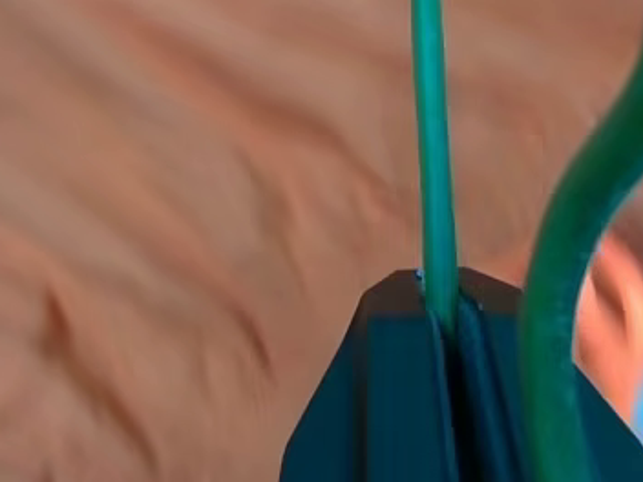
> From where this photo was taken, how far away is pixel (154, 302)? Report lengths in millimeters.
164
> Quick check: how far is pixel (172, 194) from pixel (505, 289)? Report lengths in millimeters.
106
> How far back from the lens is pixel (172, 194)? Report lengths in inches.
6.6
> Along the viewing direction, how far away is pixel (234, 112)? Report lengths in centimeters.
17.2
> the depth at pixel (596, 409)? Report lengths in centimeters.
6.6
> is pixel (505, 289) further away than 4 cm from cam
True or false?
True
